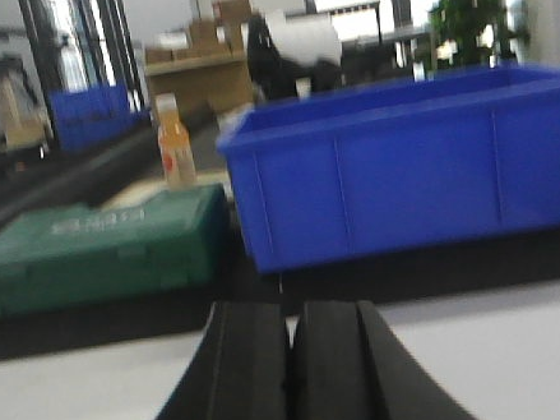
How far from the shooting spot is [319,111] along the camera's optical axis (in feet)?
3.494

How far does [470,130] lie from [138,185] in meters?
0.901

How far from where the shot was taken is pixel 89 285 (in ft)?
2.682

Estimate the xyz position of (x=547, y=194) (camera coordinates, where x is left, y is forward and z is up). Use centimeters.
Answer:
(-32.4, 76.2, 1.9)

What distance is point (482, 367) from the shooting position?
0.591m

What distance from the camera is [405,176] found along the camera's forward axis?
30.11 inches

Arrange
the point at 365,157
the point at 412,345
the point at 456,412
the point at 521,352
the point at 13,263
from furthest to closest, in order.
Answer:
the point at 13,263
the point at 365,157
the point at 412,345
the point at 521,352
the point at 456,412

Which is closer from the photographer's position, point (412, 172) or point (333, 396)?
point (333, 396)

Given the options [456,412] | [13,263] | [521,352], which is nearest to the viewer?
[456,412]

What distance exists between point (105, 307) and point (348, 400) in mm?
777

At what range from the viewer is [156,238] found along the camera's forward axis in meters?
0.803

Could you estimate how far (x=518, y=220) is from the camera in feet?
2.529

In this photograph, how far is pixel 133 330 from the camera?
797mm

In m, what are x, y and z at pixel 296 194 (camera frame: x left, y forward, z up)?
(-0.021, 0.777, 0.019)

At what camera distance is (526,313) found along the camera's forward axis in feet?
2.202

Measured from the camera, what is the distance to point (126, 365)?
0.730 metres

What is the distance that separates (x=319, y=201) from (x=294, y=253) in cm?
7.5

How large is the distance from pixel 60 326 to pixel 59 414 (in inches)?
7.22

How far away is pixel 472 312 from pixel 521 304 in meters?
0.052

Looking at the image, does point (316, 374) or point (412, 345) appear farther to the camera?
point (412, 345)

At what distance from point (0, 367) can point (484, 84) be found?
827 mm

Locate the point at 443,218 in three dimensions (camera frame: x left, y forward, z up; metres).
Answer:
(-0.201, 0.777, -0.011)

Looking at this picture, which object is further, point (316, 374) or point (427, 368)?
point (427, 368)
